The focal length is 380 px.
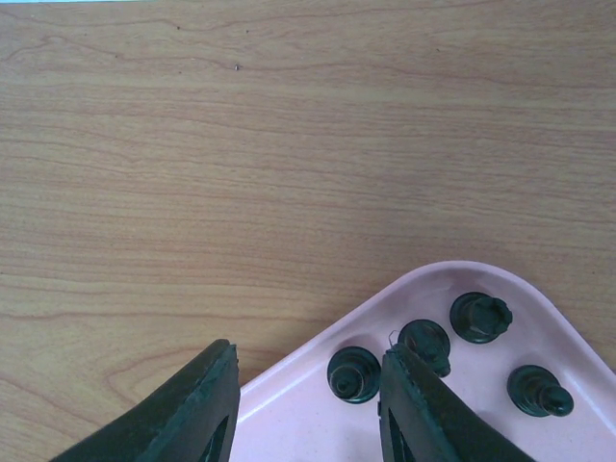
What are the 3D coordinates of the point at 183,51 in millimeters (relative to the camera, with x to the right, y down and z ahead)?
(-66, -95, 198)

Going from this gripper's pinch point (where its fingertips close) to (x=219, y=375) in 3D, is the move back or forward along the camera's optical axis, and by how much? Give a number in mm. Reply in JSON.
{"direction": "back", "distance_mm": 21}

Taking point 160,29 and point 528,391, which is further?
point 160,29

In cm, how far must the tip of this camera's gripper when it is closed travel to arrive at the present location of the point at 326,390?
5.0

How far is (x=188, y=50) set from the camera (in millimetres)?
198

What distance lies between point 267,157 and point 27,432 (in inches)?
6.35

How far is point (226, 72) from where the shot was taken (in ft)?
0.62

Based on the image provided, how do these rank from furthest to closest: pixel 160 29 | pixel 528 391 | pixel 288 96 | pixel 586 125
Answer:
1. pixel 160 29
2. pixel 288 96
3. pixel 586 125
4. pixel 528 391

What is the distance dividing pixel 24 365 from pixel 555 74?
0.27 meters

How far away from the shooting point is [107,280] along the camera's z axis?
0.572ft

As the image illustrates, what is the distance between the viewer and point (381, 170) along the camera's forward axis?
157 mm

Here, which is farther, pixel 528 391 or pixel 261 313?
pixel 261 313

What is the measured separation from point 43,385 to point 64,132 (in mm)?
129

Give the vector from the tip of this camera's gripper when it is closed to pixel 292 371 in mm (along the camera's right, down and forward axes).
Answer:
(-7, 18, 43)

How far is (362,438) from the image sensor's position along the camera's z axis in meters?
0.13

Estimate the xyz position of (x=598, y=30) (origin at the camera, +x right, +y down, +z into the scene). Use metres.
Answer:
(0.117, -0.081, 0.151)

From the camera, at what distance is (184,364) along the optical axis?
0.513ft

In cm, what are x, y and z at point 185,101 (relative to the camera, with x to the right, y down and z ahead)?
(-6.2, -6.5, 19.0)

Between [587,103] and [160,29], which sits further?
[160,29]

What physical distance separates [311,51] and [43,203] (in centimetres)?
15.8

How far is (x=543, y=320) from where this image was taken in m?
0.12

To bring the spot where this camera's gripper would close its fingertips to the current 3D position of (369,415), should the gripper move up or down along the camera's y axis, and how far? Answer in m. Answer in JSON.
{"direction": "down", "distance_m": 0.032}

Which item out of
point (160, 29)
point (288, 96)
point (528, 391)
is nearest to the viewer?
point (528, 391)

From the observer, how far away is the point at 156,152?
0.19m

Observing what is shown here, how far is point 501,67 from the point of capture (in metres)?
0.16

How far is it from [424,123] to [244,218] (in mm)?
87

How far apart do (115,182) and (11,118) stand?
90 mm
